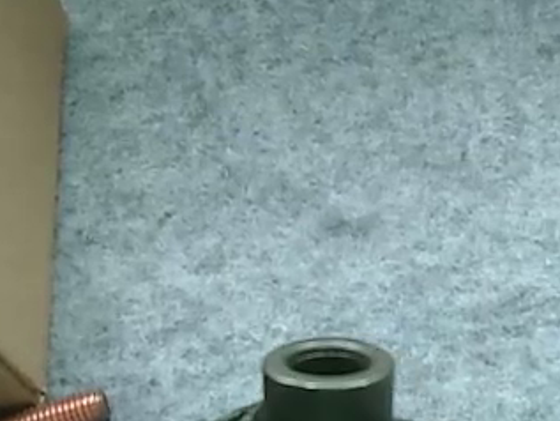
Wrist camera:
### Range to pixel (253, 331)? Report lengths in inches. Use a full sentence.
Relative to the camera, pixel (253, 331) sits at a depth of 8.4 inches.

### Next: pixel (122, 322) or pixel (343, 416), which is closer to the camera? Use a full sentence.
Looking at pixel (122, 322) and pixel (343, 416), what sits nearer the lens is pixel (343, 416).

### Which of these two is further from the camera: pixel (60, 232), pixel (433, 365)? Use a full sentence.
Of the two, pixel (60, 232) and pixel (433, 365), the farther is pixel (60, 232).

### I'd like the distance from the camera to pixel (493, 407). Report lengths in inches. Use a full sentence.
The z-distance from the camera to pixel (493, 407) is 7.5 inches.

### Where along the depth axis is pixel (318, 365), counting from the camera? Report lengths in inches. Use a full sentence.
As far as I can tell, pixel (318, 365) is 4.7 inches from the camera.

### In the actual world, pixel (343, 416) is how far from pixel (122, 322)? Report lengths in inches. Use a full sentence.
A straight line from pixel (343, 416) to pixel (122, 322) would be 5.0 inches long.

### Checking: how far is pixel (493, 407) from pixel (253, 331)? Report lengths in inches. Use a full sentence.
Pixel (493, 407) and pixel (253, 331) are 2.6 inches apart.

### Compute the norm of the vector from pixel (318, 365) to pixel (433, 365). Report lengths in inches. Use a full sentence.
The distance separating pixel (318, 365) and pixel (433, 365) is roughly 3.5 inches.

